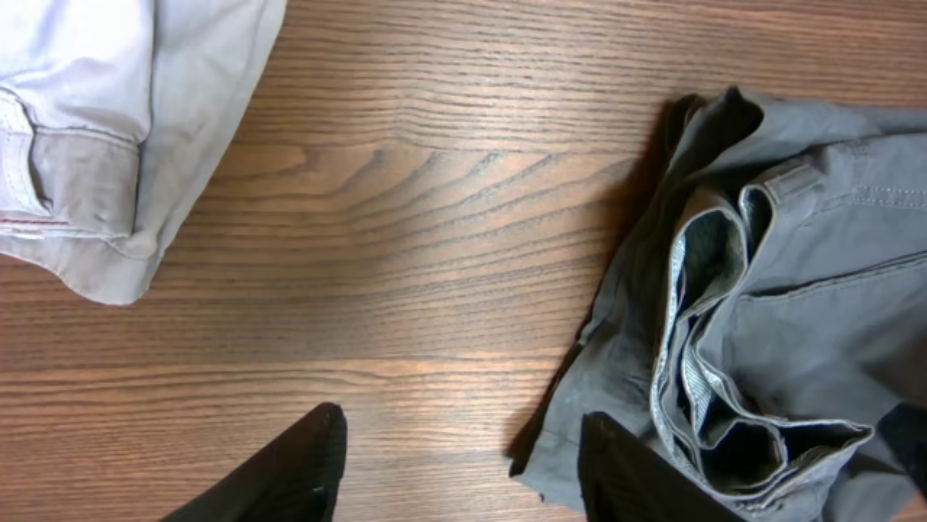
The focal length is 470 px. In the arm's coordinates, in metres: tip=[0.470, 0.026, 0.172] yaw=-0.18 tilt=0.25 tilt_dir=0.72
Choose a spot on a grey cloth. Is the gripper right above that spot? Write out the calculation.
Grey cloth: pixel (748, 354)
Spot straight below the gripper: (414, 241)
Gap right in the picture ≈ 0.198 m
Gap up in the picture ≈ -0.068 m
Picture right, in the arm's axes = (cos(yaw), sin(yaw)) = (cos(-0.18), sin(-0.18)) = (0.984, -0.179)
Picture up, in the arm's axes = (-sin(yaw), cos(yaw)) = (0.179, 0.984)
Move = gap right × picture right + gap up × picture up = 0.198 × (0.984, -0.179) + (-0.068) × (0.179, 0.984) = (0.183, -0.102) m
New position = tip + move = (0.470, 0.026) + (0.183, -0.102) = (0.653, -0.076) m
Distance to move = √(0.183² + (-0.102)²) = 0.210 m
Lined up (within 0.02 m)? 0.210 ≥ 0.02, so no
